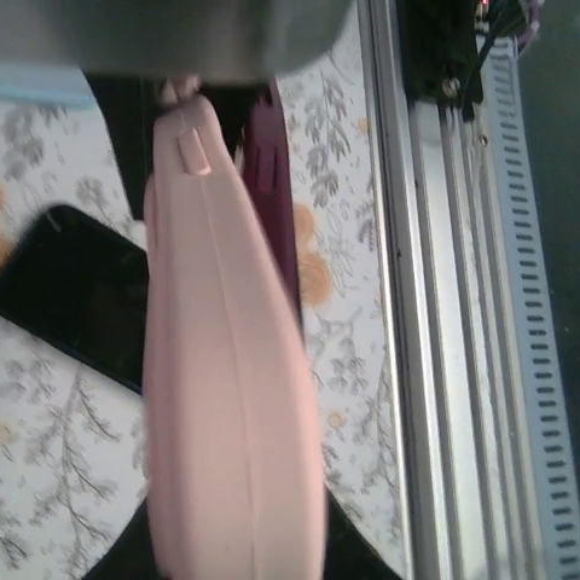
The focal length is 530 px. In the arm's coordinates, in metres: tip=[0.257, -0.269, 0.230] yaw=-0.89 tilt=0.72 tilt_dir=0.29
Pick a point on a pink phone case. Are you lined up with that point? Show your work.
Pink phone case: at (231, 405)
Going straight down, the gripper lands at: (120, 430)
Gap right in the picture ~ -0.012 m, after correcting for the viewing angle (in raw pixels, the point is right of the landing spot)
Gap up in the picture ~ 0.012 m
Picture right, in the arm's axes = (cos(yaw), sin(yaw)) = (cos(-0.89), sin(-0.89)) = (0.629, -0.777)
Picture up, in the arm's axes = (-sin(yaw), cos(yaw)) = (0.777, 0.629)
Move = gap right * picture right + gap up * picture up = -0.012 * (0.629, -0.777) + 0.012 * (0.777, 0.629) = (0.002, 0.017) m
Target = tip + move = (0.257, -0.269) + (0.002, 0.017) = (0.259, -0.252) m
Distance to move = sqrt(0.002**2 + 0.017**2) = 0.017 m
Lined up (within 0.02 m)? 0.017 < 0.02, so yes
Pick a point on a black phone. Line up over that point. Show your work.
Black phone: at (67, 293)
Going straight down, the gripper lands at: (120, 430)
Gap right in the picture ~ -0.034 m
Gap up in the picture ~ 0.077 m
Picture right, in the arm's axes = (cos(yaw), sin(yaw)) = (cos(-0.89), sin(-0.89)) = (0.629, -0.777)
Picture up, in the arm's axes = (-sin(yaw), cos(yaw)) = (0.777, 0.629)
Move = gap right * picture right + gap up * picture up = -0.034 * (0.629, -0.777) + 0.077 * (0.777, 0.629) = (0.038, 0.075) m
Target = tip + move = (0.257, -0.269) + (0.038, 0.075) = (0.295, -0.194) m
Distance to move = sqrt(0.038**2 + 0.075**2) = 0.084 m
Already lined up (within 0.02 m)? 0.084 >= 0.02, so no
